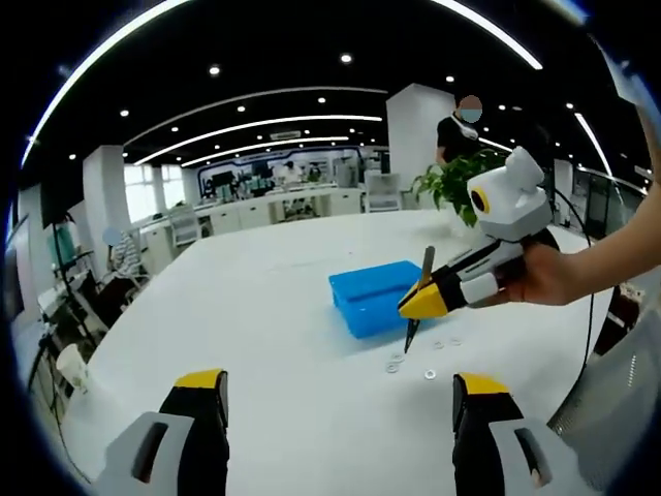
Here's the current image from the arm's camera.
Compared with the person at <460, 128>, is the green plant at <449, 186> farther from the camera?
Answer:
no
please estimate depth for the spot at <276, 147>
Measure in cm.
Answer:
474.4 centimetres
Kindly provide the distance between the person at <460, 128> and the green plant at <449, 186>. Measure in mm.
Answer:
1080 millimetres
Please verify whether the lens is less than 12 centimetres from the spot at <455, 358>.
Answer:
no
